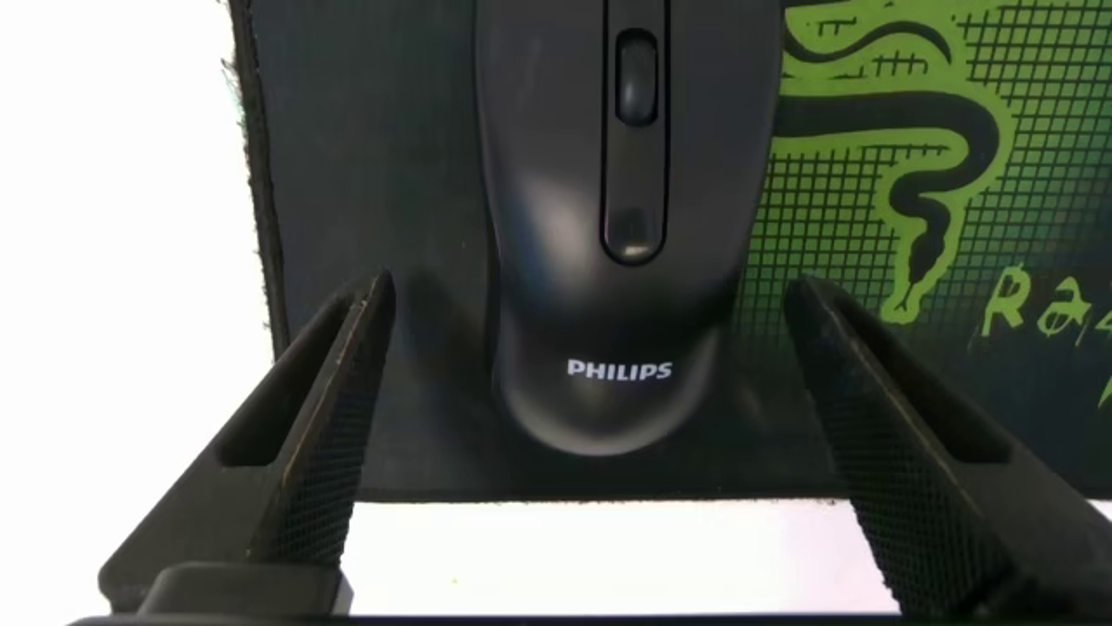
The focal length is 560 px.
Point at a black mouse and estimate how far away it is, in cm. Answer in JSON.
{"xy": [628, 86], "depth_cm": 9.4}
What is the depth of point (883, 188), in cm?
13.4
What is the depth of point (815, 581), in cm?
17.1
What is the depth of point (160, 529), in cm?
6.7
